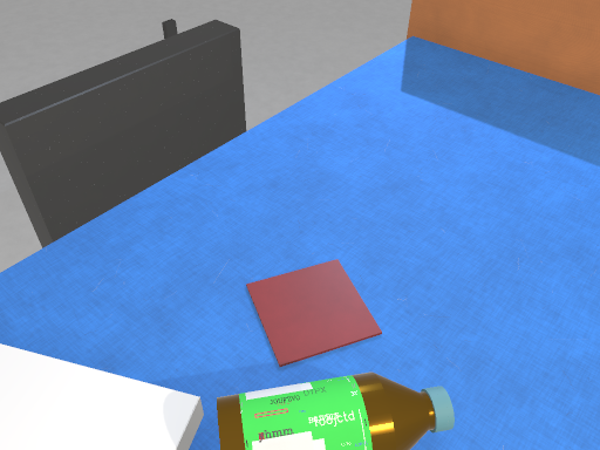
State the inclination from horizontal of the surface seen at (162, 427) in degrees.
0
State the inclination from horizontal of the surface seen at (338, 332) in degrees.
0
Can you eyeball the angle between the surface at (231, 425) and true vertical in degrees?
85
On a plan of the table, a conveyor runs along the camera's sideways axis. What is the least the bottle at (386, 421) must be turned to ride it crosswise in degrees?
78
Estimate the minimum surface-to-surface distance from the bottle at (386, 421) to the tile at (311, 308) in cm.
4.8
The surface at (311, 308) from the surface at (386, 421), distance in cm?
15.6
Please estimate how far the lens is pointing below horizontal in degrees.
42
